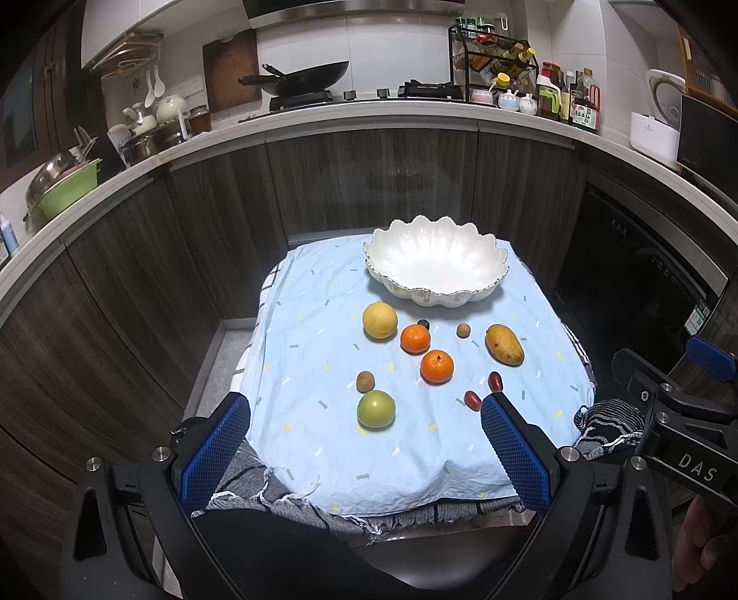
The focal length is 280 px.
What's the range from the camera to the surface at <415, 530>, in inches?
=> Roughly 12.3in
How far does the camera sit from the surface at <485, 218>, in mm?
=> Roughly 813mm
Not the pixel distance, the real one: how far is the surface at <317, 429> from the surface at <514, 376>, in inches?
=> Roughly 11.4in
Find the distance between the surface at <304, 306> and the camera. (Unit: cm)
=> Roughly 52.2cm
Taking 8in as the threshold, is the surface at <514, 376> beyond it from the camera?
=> Yes
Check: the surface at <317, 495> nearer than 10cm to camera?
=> No
